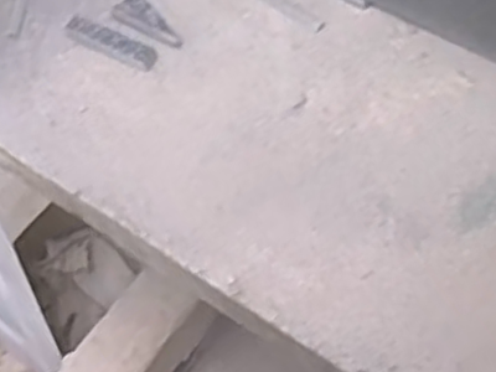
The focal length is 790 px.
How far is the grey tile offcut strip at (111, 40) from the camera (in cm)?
102.3
